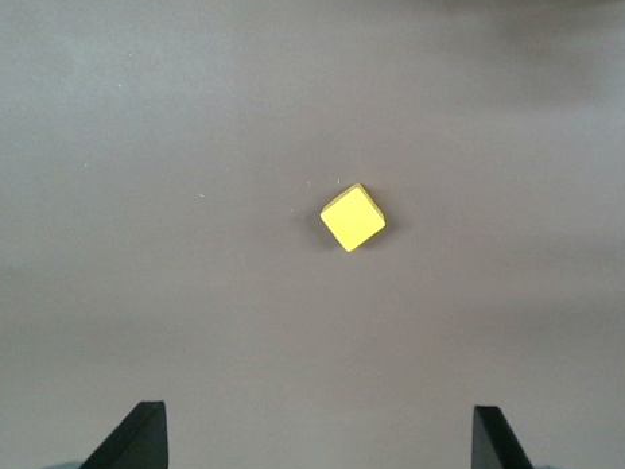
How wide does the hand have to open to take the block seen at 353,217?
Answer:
55 mm.
